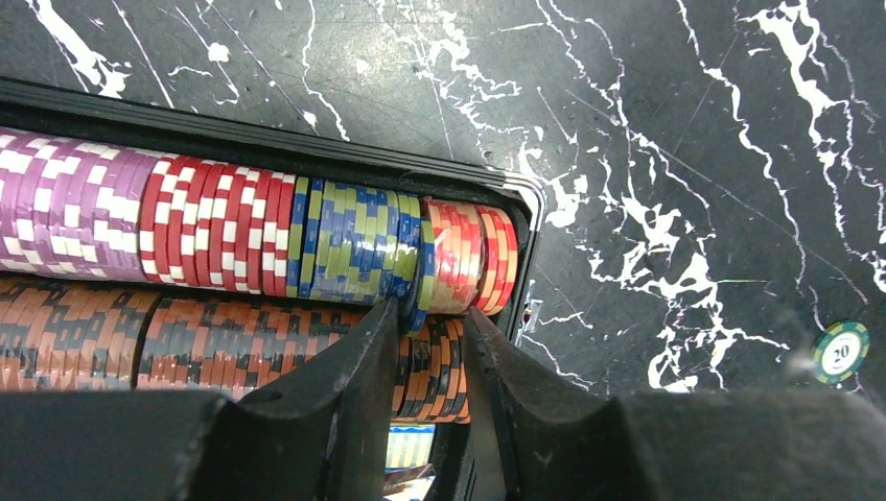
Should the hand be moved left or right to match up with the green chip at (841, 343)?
right
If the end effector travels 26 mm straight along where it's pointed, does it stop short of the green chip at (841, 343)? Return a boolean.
true
